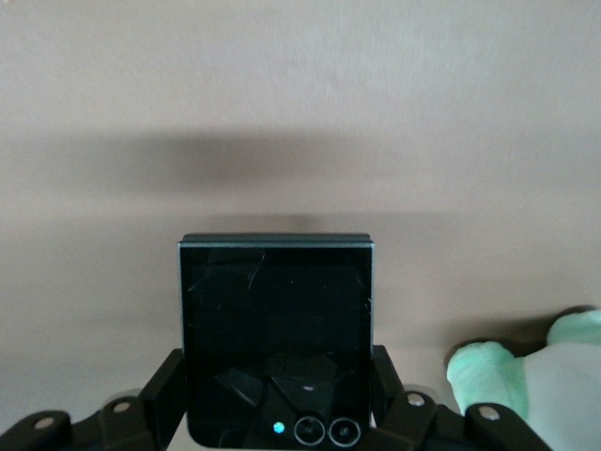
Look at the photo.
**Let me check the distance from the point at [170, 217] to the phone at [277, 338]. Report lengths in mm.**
100 mm

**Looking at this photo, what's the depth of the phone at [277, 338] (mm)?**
133 mm

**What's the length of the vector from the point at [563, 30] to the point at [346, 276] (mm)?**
159 mm

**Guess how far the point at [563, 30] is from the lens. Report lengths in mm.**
170 mm

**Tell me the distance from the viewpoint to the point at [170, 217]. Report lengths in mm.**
196 mm

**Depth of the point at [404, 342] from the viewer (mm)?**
221 mm

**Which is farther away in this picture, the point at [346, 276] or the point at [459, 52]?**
the point at [459, 52]

